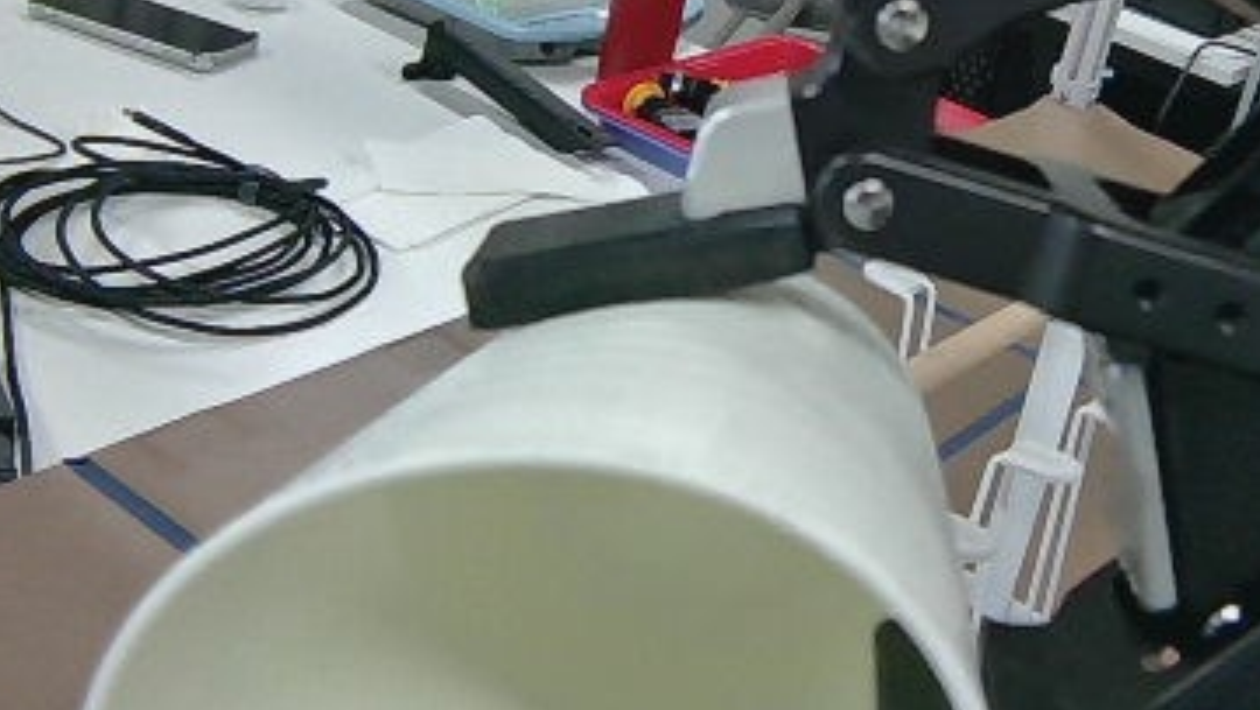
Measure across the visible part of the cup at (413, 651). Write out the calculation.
Real size ~ 8.2 cm
Edge pixels: (86, 709), (955, 556)
Size in the image = sqrt((955 - 86)**2 + (709 - 556)**2) = 882 px
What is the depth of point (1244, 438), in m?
0.178
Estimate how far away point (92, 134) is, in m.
1.111
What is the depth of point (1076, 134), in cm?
135.4
